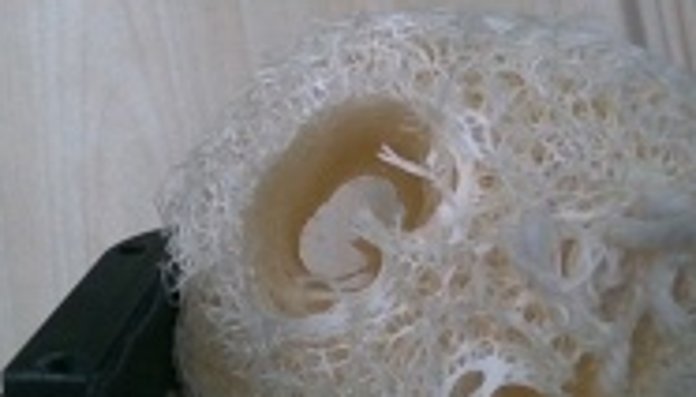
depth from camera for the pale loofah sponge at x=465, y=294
3 in
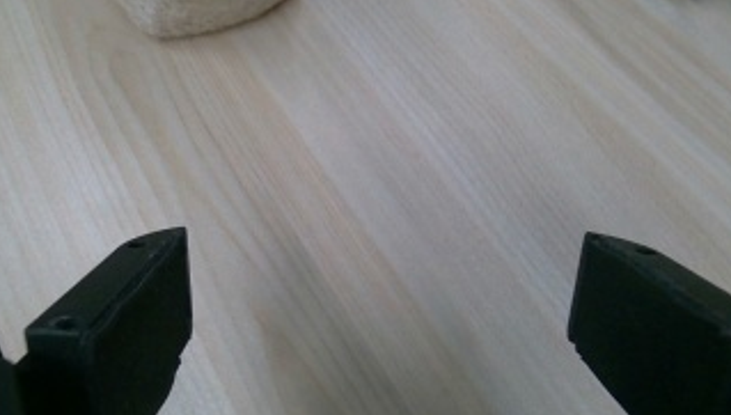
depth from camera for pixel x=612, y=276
3 in
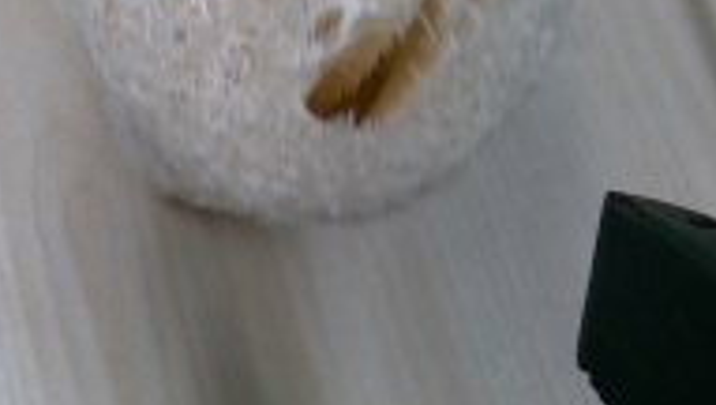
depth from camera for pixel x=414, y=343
7 in
